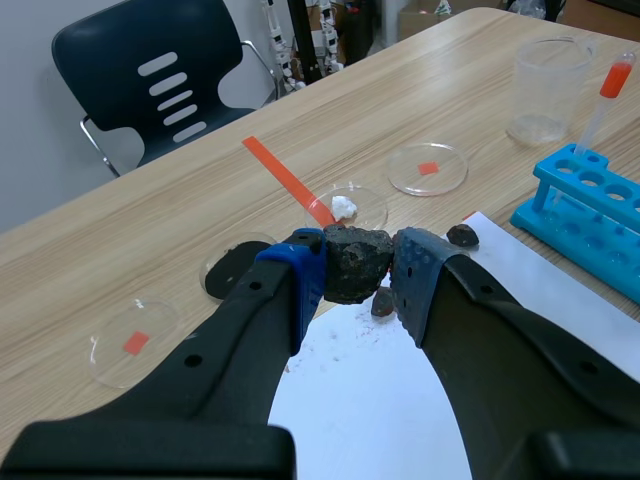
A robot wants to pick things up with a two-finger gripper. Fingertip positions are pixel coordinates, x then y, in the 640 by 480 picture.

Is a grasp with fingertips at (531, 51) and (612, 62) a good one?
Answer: No

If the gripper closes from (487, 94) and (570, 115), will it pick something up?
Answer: No

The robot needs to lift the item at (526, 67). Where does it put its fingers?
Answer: [[504, 75], [596, 80]]

